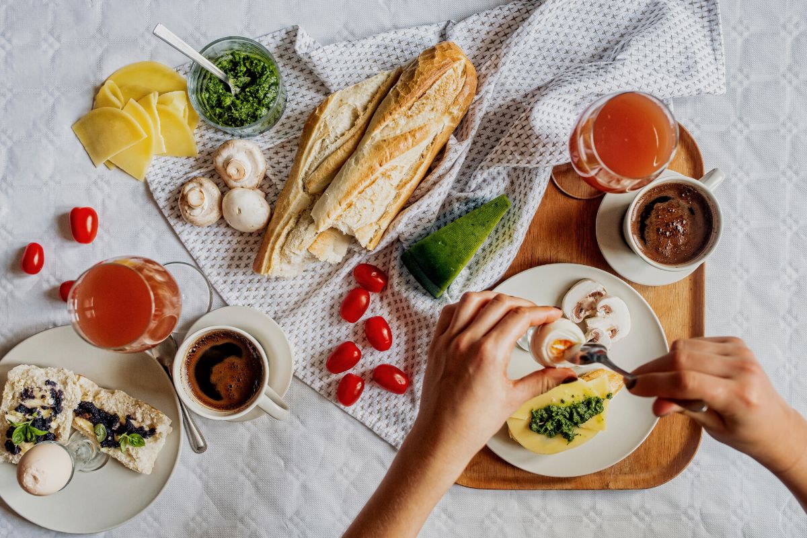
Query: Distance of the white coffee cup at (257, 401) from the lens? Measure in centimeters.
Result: 80.7cm or so.
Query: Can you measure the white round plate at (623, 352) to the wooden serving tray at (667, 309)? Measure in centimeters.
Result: It comes to 6.8cm.
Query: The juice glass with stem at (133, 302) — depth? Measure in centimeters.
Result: Somewhere near 75.7cm.
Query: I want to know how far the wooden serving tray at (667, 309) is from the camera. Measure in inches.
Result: Its depth is about 33.7in.
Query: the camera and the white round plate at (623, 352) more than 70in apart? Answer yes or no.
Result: no
